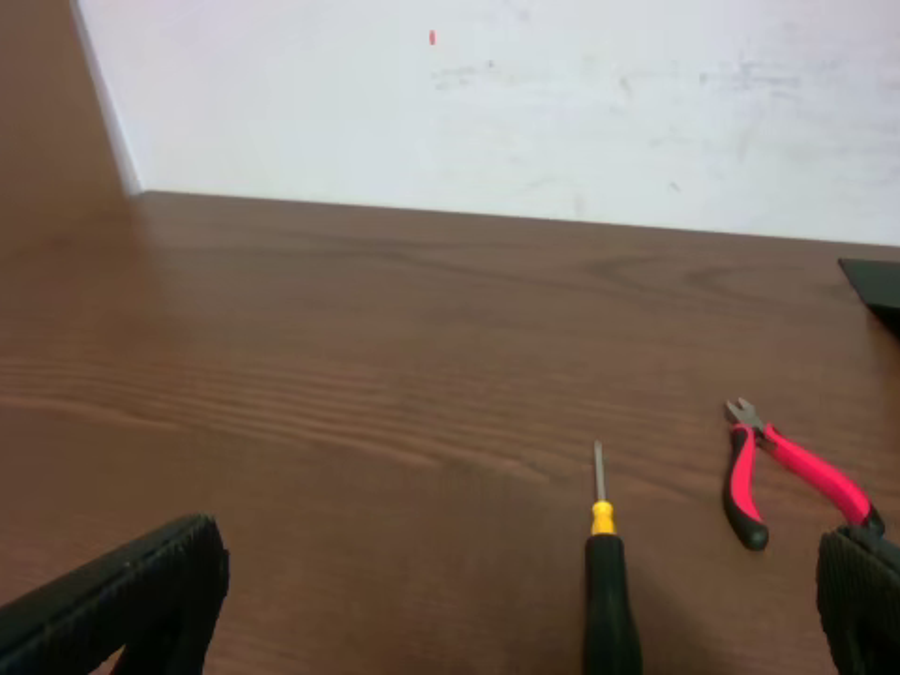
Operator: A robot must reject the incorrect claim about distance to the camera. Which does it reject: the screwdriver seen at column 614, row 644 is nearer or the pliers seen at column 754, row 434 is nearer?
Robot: the pliers is nearer
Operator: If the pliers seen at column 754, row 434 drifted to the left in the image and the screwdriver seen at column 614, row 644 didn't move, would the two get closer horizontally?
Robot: yes
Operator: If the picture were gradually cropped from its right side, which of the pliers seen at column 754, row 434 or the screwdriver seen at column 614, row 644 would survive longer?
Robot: the screwdriver
